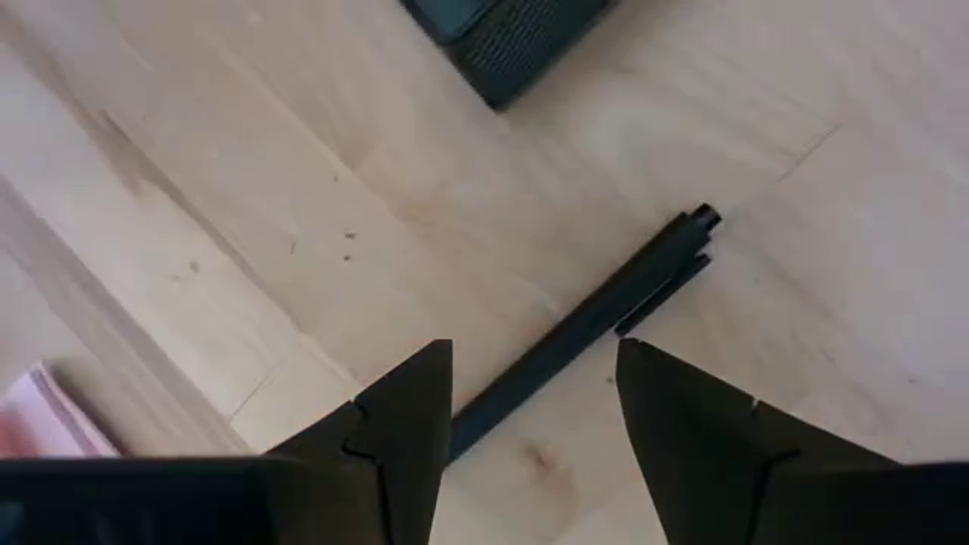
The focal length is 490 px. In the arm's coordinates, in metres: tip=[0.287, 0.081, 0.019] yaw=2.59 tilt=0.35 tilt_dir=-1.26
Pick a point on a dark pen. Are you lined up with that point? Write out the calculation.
Dark pen: at (583, 333)
Going straight down, the gripper lands at: (551, 328)
Gap right in the image ≈ 0.009 m
Gap up in the image ≈ -0.001 m
Image right, in the arm's axes = (cos(yaw), sin(yaw)) = (cos(2.59), sin(2.59)) = (-0.852, 0.524)
Image up, in the arm's axes = (-sin(yaw), cos(yaw)) = (-0.524, -0.852)
Move = gap right * image right + gap up * image up = 0.009 * (-0.852, 0.524) + (-0.001) * (-0.524, -0.852) = (-0.007, 0.006) m
Target = tip + move = (0.287, 0.081) + (-0.007, 0.006) = (0.280, 0.087) m
Distance to move = sqrt((-0.007)^2 + 0.006^2) = 0.009 m
Lined up (within 0.02 m)? 0.009 < 0.02, so yes
